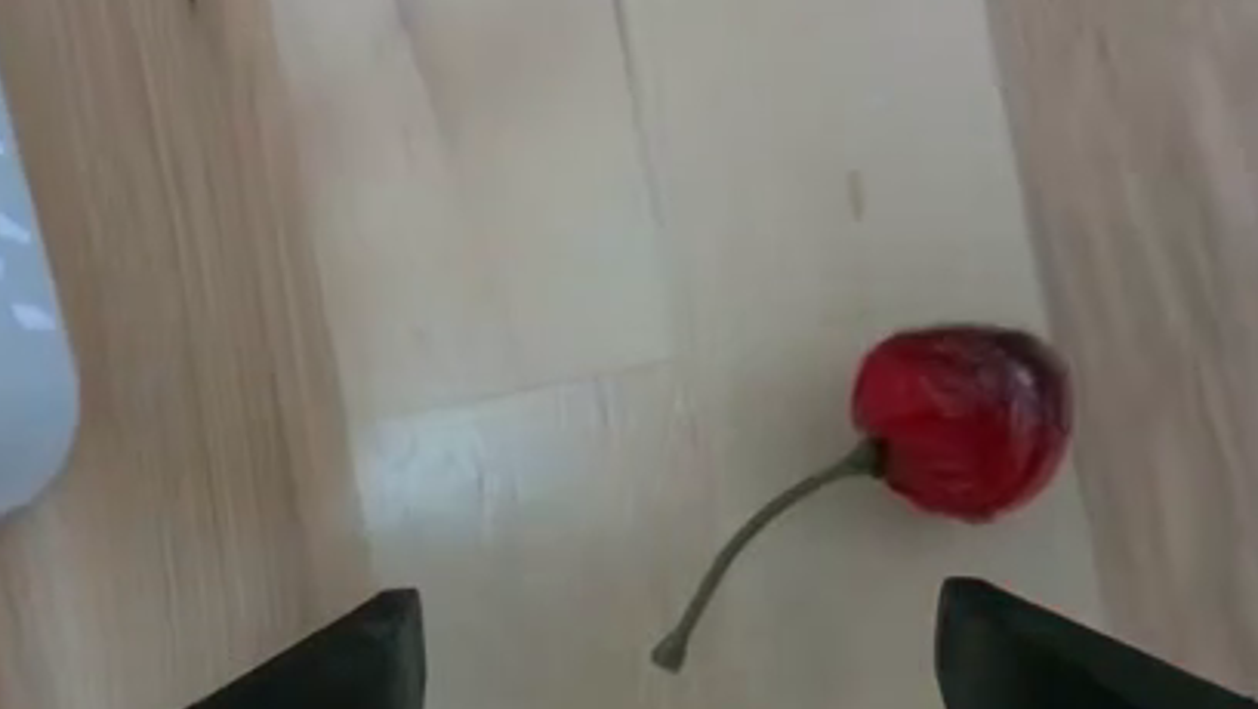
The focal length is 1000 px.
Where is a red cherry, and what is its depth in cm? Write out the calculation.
Pixel: (966, 423)
Edge pixels: (855, 422), (1071, 422)
Size in pixels = 1071 − 855 = 216 px
Actual size ≈ 2.4 cm
Distance = focal length × actual size ÷ size in pixels = 1000 × 2.4 ÷ 216 = 11.1 cm
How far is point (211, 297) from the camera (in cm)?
13.8
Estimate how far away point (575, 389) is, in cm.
13.2
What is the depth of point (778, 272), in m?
0.129
